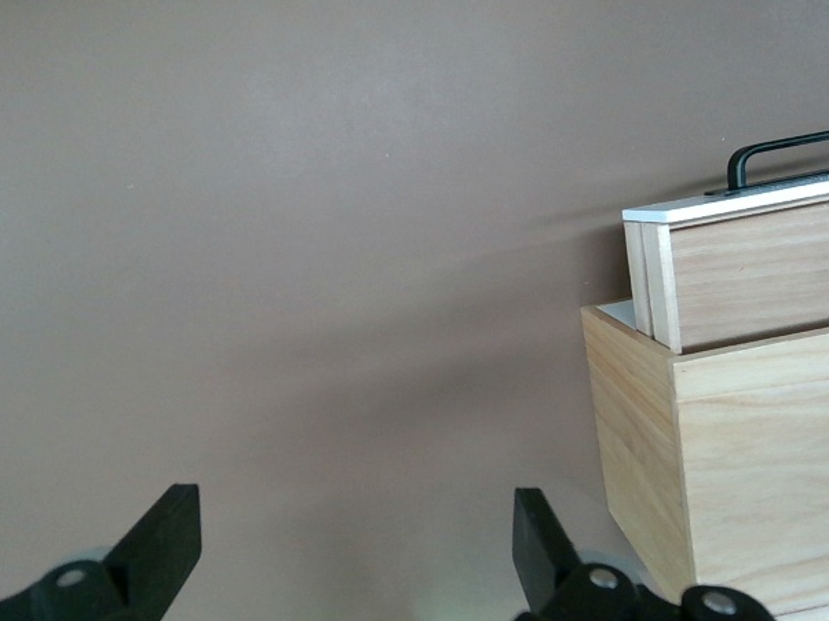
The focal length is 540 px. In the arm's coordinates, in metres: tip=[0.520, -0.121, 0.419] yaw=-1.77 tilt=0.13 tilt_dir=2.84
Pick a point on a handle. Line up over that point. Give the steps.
Handle: pixel (738, 160)
Spot straight below the gripper: (387, 269)
Error right in the picture ~ 0.276 m
Error up in the picture ~ 0.106 m
Picture right, in the arm's axes = (cos(yaw), sin(yaw)) = (cos(-1.77), sin(-1.77)) = (-0.198, -0.980)
Picture up, in the arm's axes = (-sin(yaw), cos(yaw)) = (0.980, -0.198)
Move = error right * picture right + error up * picture up = 0.276 * (-0.198, -0.980) + 0.106 * (0.980, -0.198) = (0.049, -0.291) m
Goal = tip + move = (0.520, -0.121) + (0.049, -0.291) = (0.569, -0.412) m
Distance to move = sqrt(0.049**2 + (-0.291)**2) = 0.295 m
Lined up before moving (within 0.02 m)? 0.295 >= 0.02, so no
